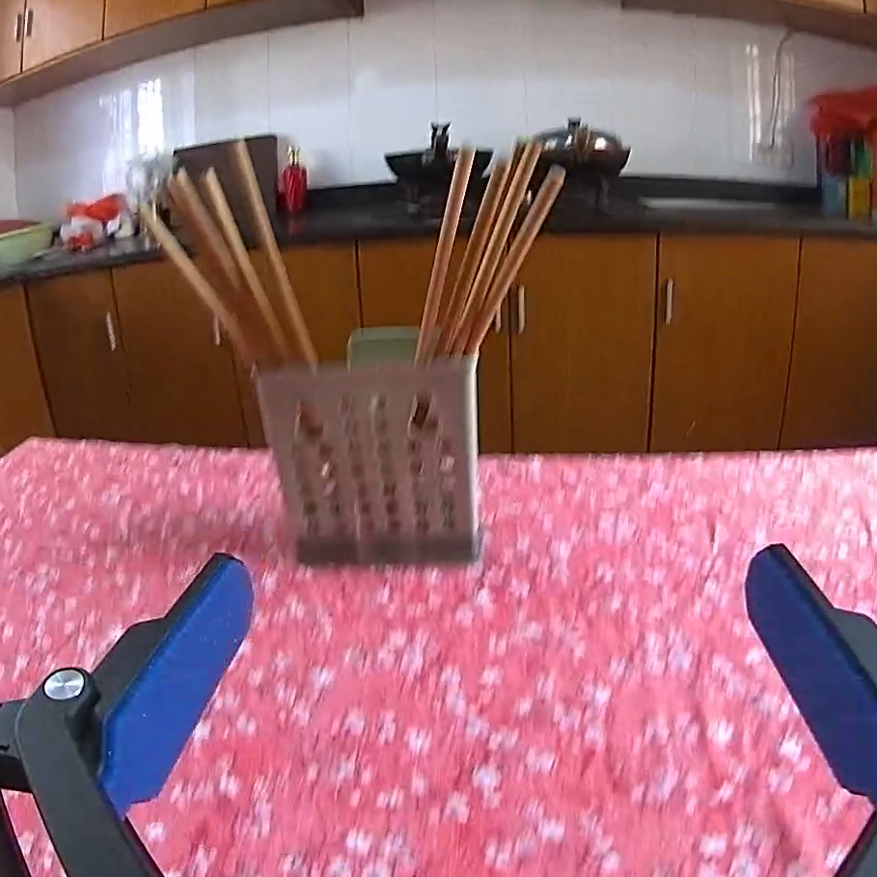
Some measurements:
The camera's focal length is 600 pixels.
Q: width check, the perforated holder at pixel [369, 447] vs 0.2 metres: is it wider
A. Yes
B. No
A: B.
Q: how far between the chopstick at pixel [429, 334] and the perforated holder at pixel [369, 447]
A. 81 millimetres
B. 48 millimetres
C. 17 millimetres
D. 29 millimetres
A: A.
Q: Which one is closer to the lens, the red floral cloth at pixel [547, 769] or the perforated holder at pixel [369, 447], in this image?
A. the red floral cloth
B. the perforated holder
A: A.
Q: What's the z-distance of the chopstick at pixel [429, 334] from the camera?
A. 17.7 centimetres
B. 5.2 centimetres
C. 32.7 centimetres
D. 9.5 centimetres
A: C.
